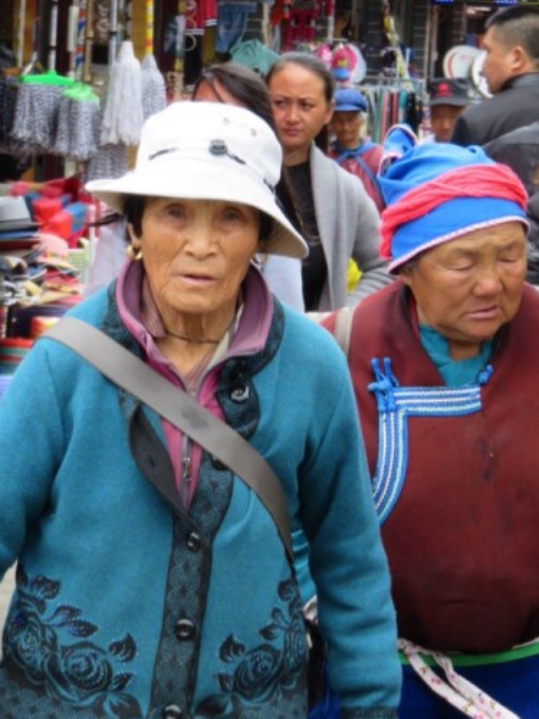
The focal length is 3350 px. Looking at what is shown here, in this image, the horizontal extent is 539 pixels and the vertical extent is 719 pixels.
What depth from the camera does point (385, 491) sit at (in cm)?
591

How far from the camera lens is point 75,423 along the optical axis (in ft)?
15.8

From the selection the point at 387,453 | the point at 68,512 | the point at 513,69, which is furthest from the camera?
the point at 513,69

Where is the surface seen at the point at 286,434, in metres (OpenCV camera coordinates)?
(0.03, 0.11, 5.01)

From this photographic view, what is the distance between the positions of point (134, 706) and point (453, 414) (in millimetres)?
1340

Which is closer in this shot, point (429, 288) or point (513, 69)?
point (429, 288)

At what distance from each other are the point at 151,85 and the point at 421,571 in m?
13.0

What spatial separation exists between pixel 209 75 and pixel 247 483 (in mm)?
3715

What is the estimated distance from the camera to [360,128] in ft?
58.3

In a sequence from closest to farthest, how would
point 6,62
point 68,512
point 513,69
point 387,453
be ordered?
point 68,512 < point 387,453 < point 513,69 < point 6,62

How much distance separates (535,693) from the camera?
6.12 metres

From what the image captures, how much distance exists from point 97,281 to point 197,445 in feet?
10.5

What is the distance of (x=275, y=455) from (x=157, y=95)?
1391 cm

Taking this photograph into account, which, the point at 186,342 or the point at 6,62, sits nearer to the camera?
the point at 186,342

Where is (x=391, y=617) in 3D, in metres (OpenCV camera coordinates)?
(0.19, 0.40, 5.26)

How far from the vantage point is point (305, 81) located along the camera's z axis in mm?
10223

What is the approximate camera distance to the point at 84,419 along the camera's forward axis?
15.8 ft

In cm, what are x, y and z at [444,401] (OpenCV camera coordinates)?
(31, 8, 597)

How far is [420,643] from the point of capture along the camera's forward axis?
5.99 m

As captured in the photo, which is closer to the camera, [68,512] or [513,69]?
[68,512]

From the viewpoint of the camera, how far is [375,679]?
205 inches

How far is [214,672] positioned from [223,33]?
19244 mm

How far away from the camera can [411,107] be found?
30.7 m
